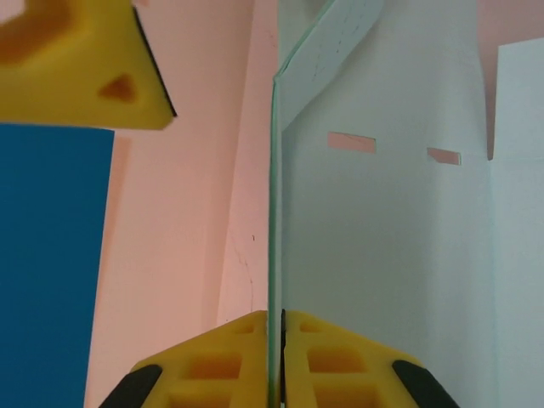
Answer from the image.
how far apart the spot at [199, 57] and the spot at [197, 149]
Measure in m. Approx. 0.100 m
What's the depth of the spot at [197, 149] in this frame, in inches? Approx. 14.4 in
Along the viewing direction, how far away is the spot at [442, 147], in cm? Approx. 19.7 cm
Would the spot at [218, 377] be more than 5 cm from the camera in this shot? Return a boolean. True
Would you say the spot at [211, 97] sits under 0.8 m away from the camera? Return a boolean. True
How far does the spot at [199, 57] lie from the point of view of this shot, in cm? Approx. 36.2 cm
